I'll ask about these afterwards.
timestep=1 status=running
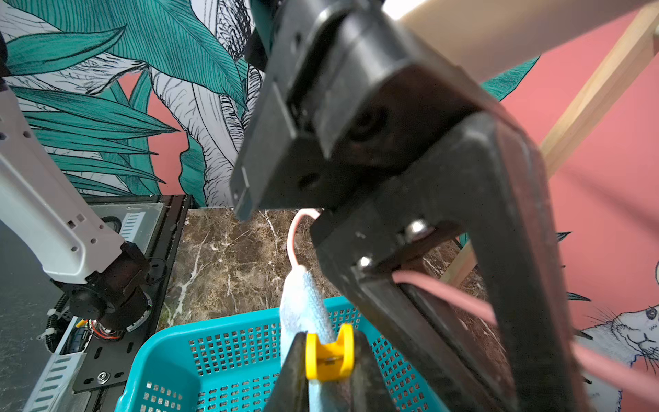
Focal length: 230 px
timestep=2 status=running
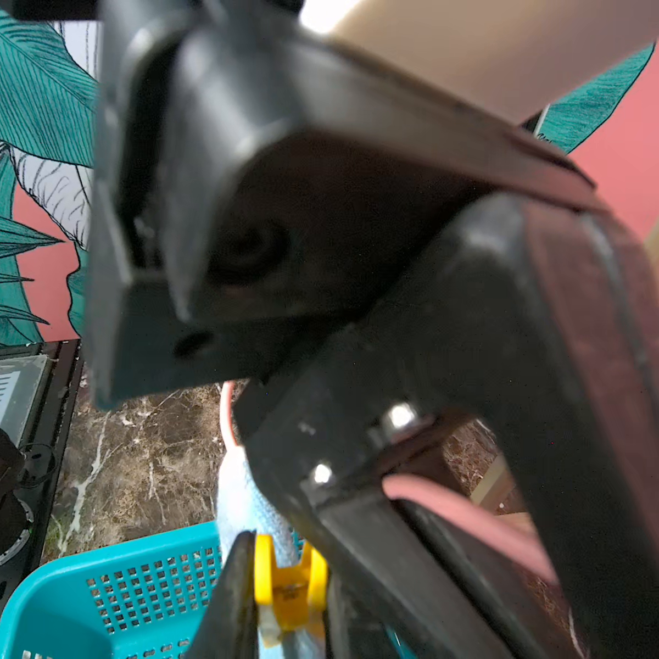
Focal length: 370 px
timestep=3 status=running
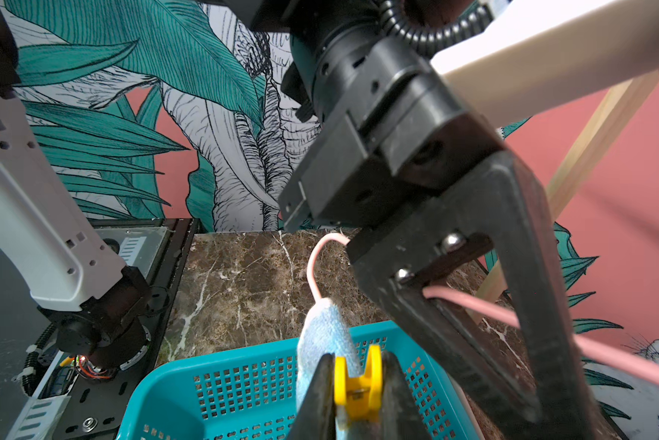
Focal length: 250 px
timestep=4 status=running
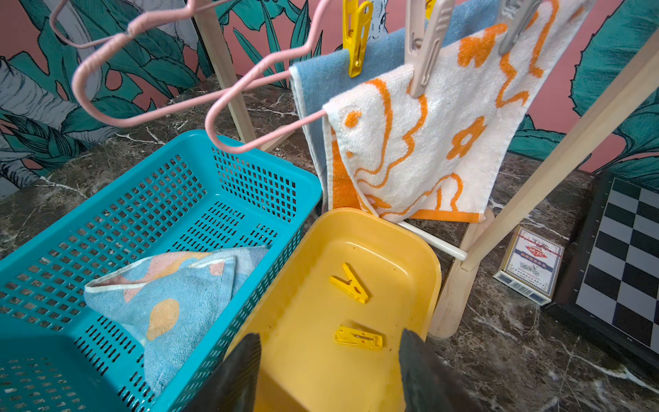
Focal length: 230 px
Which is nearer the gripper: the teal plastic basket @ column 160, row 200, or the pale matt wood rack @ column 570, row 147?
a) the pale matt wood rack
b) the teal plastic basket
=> a) the pale matt wood rack
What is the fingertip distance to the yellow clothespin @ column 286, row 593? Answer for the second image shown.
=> 0.016 m
